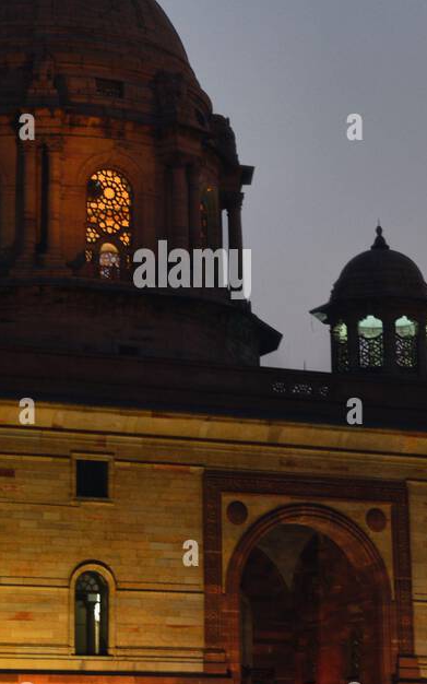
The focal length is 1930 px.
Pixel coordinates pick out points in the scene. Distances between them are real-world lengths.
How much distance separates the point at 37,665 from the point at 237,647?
5692mm

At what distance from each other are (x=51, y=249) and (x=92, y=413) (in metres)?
13.0

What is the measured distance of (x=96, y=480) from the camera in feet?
160

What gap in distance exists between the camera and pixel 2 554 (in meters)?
47.0

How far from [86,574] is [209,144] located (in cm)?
2190

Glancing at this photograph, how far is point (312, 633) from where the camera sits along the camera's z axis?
55.8m

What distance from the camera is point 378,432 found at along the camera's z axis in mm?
52177

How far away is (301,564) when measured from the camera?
57326mm

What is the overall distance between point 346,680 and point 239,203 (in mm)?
20535

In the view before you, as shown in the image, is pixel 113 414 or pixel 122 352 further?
pixel 122 352

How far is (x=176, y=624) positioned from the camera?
48.8 metres

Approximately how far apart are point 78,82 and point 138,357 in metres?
15.5

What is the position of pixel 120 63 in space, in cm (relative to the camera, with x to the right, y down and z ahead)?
(-311, -931, 6456)

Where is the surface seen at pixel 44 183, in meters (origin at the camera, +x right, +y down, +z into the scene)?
(-5.42, -5.09, 61.77)

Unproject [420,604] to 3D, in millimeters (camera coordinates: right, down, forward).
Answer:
(5532, 7003, 51644)

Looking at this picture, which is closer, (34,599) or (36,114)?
(34,599)

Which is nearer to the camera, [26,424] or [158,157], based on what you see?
[26,424]

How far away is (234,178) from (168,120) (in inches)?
191

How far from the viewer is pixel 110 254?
6206 cm

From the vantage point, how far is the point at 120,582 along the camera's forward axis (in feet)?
158

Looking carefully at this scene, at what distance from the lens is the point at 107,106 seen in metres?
63.5
